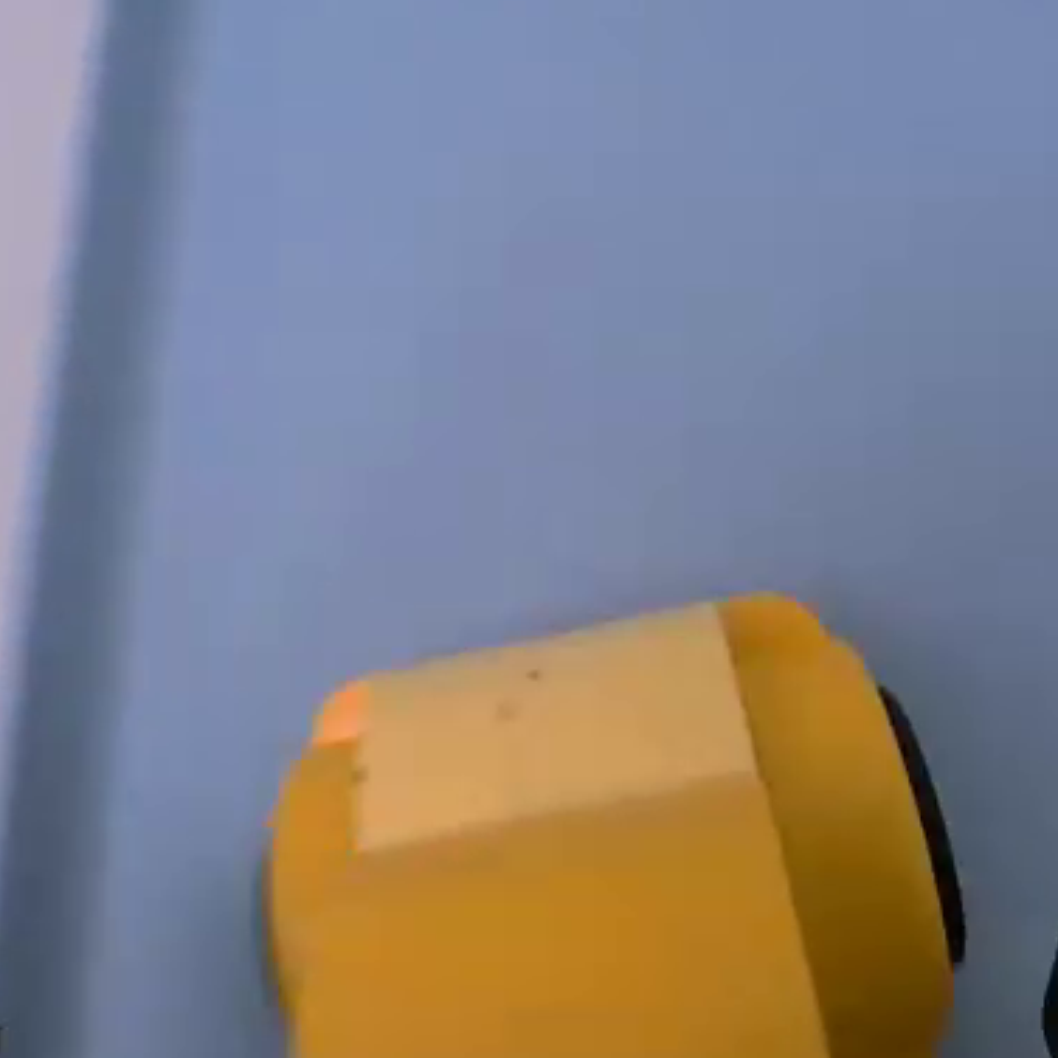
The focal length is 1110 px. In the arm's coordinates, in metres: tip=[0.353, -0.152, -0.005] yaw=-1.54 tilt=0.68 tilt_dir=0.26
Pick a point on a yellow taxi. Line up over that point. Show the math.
Yellow taxi: at (561, 983)
Spot straight below the gripper: (515, 974)
Offset right in the image ~ 0.006 m
Offset up in the image ~ 0.002 m
Image right, in the arm's axes = (cos(yaw), sin(yaw)) = (cos(-1.54), sin(-1.54)) = (0.031, -1.000)
Image up, in the arm's axes = (-sin(yaw), cos(yaw)) = (1.000, 0.031)
Move = offset right * image right + offset up * image up = 0.006 * (0.031, -1.000) + 0.002 * (1.000, 0.031) = (0.002, -0.006) m
New position = tip + move = (0.353, -0.152) + (0.002, -0.006) = (0.355, -0.158) m
Distance to move = sqrt(0.002**2 + (-0.006)**2) = 0.006 m
Lined up before the move (within 0.02 m)? 0.006 < 0.02, so yes
